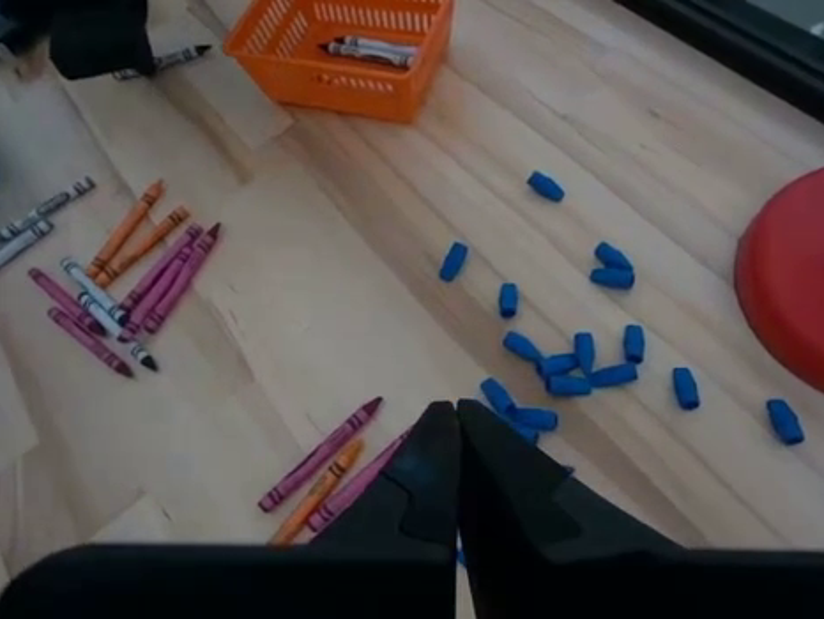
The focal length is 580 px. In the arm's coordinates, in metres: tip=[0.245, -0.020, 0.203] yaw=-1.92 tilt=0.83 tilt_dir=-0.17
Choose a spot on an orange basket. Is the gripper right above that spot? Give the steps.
Orange basket: pixel (308, 78)
Going straight down, the gripper lands at: (499, 536)
Gap right in the image: about -0.112 m
Gap up in the image: about 0.310 m
Image right, in the arm's axes = (cos(yaw), sin(yaw)) = (cos(-1.92), sin(-1.92)) = (-0.342, -0.940)
Image up, in the arm's axes = (-sin(yaw), cos(yaw)) = (0.940, -0.342)
Move = gap right * image right + gap up * image up = -0.112 * (-0.342, -0.940) + 0.310 * (0.940, -0.342) = (0.330, -0.001) m
Goal = tip + move = (0.245, -0.020) + (0.330, -0.001) = (0.575, -0.021) m
Distance to move = sqrt(0.330^2 + (-0.001)^2) = 0.330 m
Lined up (within 0.02 m)? 0.330 >= 0.02, so no
